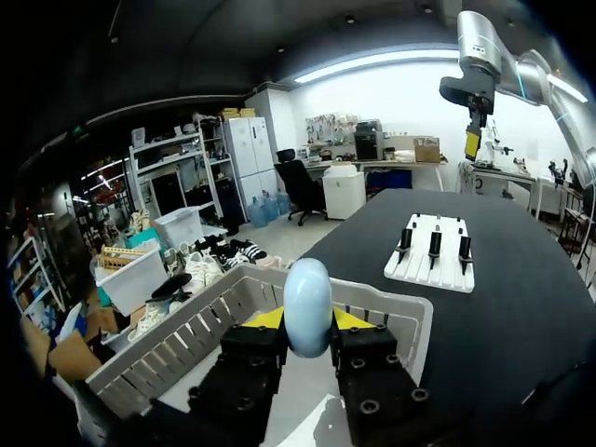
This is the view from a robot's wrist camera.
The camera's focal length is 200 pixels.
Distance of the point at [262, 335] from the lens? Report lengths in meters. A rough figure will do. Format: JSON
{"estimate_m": 0.08}
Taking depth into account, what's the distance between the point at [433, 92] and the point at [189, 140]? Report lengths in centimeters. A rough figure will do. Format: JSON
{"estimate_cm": 397}
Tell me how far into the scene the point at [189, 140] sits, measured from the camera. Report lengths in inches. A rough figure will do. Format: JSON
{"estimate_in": 97}
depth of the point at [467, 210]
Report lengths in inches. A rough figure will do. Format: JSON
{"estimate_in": 19}
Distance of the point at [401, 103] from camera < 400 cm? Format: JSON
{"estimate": true}
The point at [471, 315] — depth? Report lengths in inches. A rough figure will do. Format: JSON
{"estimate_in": 7}
